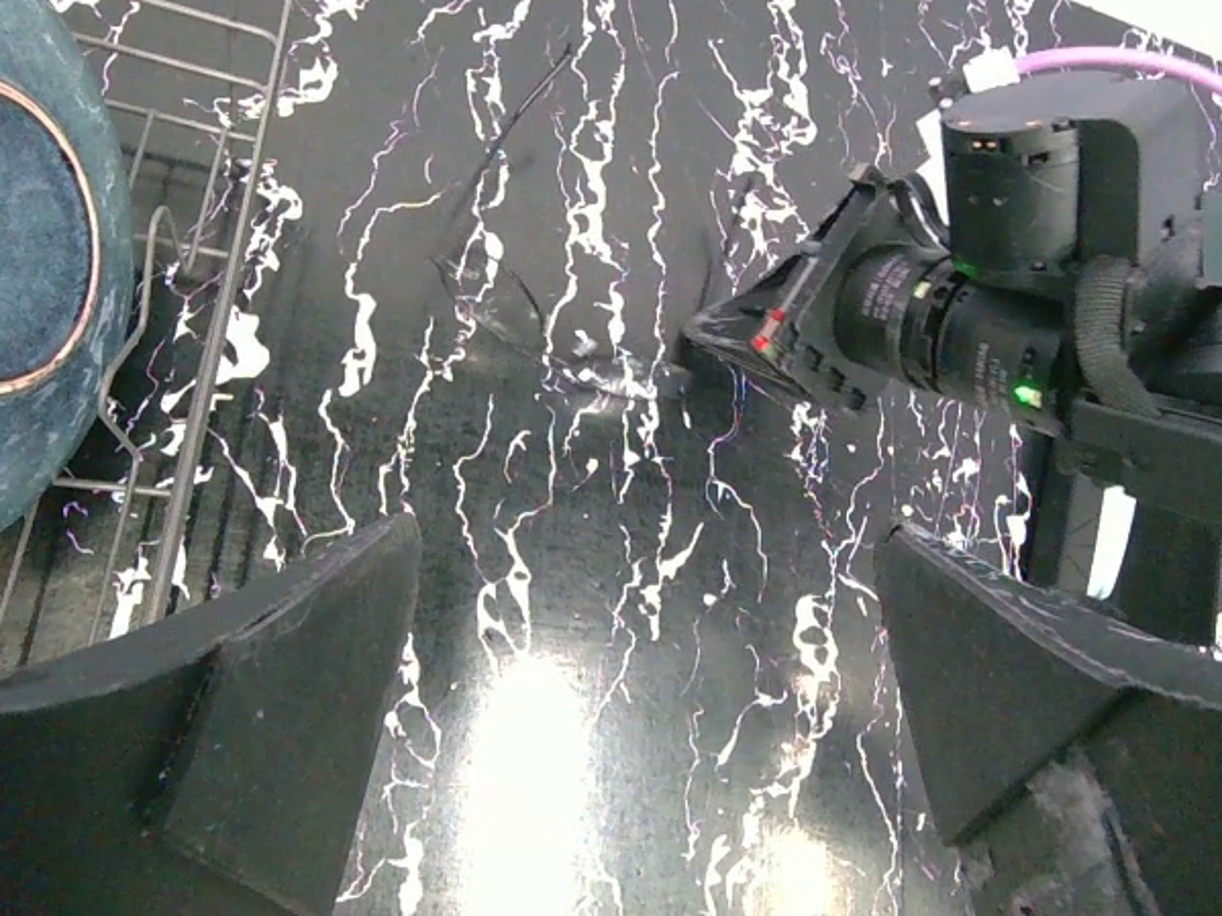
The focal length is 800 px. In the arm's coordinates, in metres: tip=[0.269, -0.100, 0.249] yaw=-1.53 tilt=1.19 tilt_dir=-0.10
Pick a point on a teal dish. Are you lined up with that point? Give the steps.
Teal dish: at (41, 243)
Where the gripper would land, going straight down: (473, 620)
Error right in the image ~ -0.162 m
Error up in the image ~ 0.109 m
Image right, in the arm's axes = (cos(yaw), sin(yaw)) = (cos(-1.53), sin(-1.53)) = (0.041, -0.999)
Image up, in the arm's axes = (-sin(yaw), cos(yaw)) = (0.999, 0.041)
Move = error right * image right + error up * image up = -0.162 * (0.041, -0.999) + 0.109 * (0.999, 0.041) = (0.102, 0.166) m
Target = tip + move = (0.269, -0.100) + (0.102, 0.166) = (0.371, 0.066) m
Length of the move = sqrt(0.102**2 + 0.166**2) = 0.195 m
Lined up (within 0.02 m)? 0.195 >= 0.02, so no
